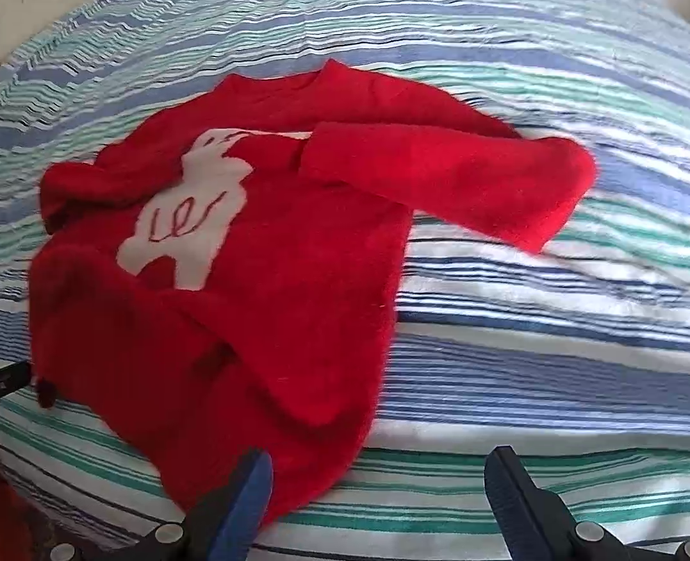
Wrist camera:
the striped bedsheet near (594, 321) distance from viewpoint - 21.4 cm
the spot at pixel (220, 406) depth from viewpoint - 21.7 cm
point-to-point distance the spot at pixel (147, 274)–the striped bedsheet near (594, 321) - 32.3 cm
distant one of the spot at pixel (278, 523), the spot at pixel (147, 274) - The spot at pixel (147, 274)
